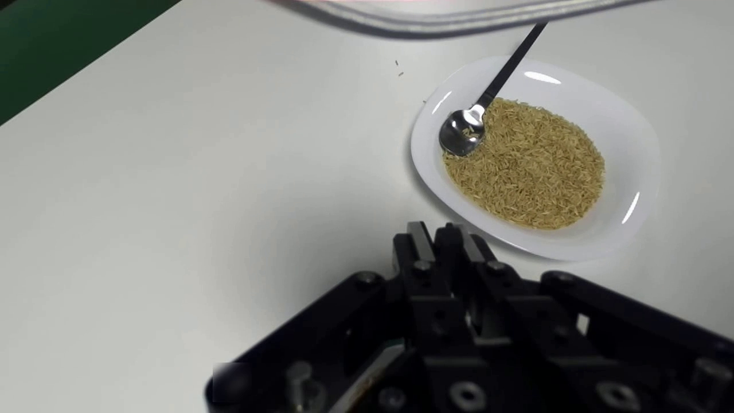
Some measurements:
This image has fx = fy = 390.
Question: What's the length of the vector from the spot at (559, 158) to the spot at (633, 287)?
[1] 0.13 m [2] 0.07 m
Answer: 1

Question: Straight-line distance, the spot at (647, 269) to the spot at (131, 24)?
[1] 0.63 m [2] 1.22 m
Answer: 1

Question: Quick one: the spot at (252, 191) or the spot at (131, 24), which is farther out from the camera?
[1] the spot at (252, 191) [2] the spot at (131, 24)
Answer: 2

